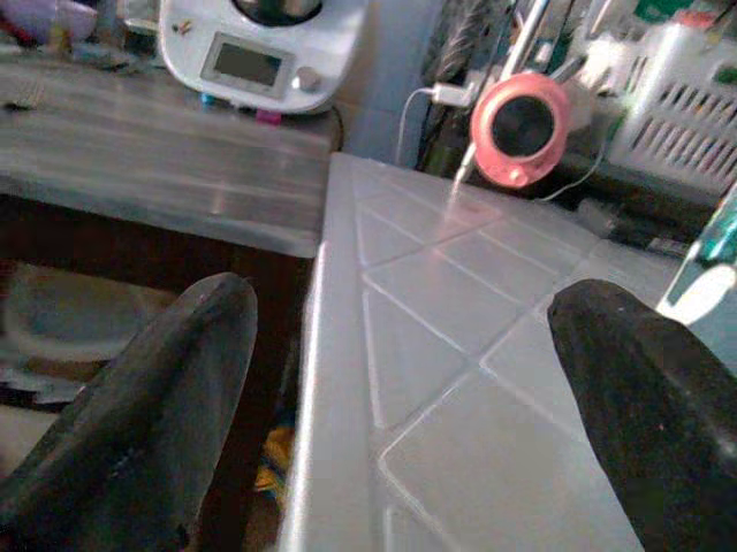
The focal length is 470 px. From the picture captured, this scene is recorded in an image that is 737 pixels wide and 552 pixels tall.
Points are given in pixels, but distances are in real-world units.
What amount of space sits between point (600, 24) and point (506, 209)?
1.353 ft

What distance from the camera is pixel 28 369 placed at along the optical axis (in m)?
0.699

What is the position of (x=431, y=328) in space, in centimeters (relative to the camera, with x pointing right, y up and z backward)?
(3.9, -3.5, -27.3)

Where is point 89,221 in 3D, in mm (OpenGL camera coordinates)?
(-204, 35, -342)

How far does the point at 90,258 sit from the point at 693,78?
755 millimetres

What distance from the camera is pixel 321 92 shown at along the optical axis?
0.659 meters

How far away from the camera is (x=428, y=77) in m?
0.794

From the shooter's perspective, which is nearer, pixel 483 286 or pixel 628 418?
pixel 628 418

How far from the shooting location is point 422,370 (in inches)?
9.25

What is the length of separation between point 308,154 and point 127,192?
255 millimetres

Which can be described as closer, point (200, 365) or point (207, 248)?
point (200, 365)

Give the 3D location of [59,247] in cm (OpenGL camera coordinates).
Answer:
(-23.9, 1.6, -36.1)

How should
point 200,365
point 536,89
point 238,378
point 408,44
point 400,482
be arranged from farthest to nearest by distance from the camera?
point 408,44
point 536,89
point 400,482
point 238,378
point 200,365

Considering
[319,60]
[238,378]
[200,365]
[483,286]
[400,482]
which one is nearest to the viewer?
[200,365]

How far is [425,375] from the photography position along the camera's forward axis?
0.764 ft

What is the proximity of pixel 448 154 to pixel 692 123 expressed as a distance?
362mm

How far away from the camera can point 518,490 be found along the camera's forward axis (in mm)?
184

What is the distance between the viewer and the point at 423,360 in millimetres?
243

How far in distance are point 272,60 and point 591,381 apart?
0.681 metres

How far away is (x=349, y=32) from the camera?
68.3 cm

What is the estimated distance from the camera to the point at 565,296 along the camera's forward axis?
0.097 metres

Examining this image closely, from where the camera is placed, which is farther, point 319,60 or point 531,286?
point 319,60

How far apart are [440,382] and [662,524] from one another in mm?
166
